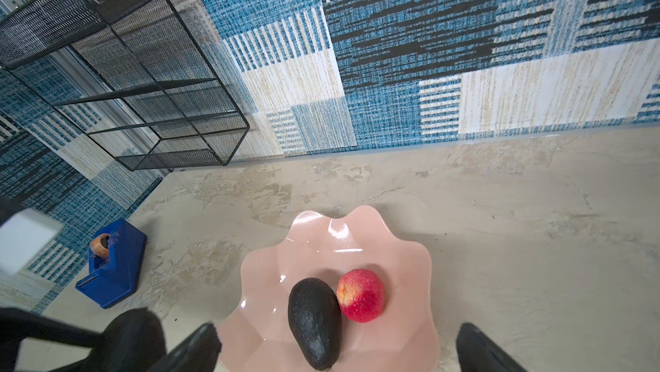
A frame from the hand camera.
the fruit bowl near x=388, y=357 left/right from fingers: 5.3 centimetres to the right
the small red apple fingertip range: 19.9 centimetres
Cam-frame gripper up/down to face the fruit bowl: down
